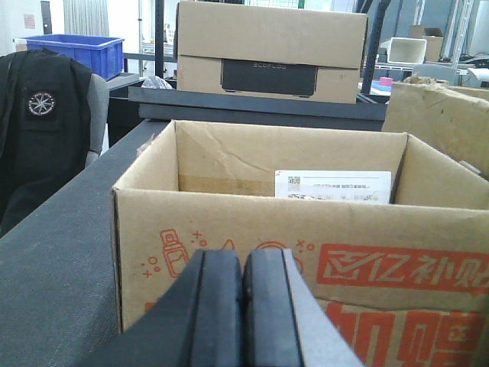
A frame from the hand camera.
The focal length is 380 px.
[request] How wide is the dark panel at (269, 78) where the fingers would close on it?
A. 7.4 cm
B. 12.4 cm
[reply] A
[request] From this vantage point, how far off is the dark panel at (269, 78)?
A. 50.4 cm
B. 97.2 cm
[reply] B
[request] How long is it, the dark panel at (269, 78)?
A. 39.2 cm
B. 24.8 cm
[reply] B
[request] I'm wondering how far the dark panel at (269, 78) is from the chair at (41, 122).
A. 63.6 cm
B. 38.5 cm
[reply] A
[request] i need the depth for the chair at (41, 122)
A. 356.8 cm
B. 104.6 cm
C. 193.2 cm
D. 56.7 cm
[reply] B
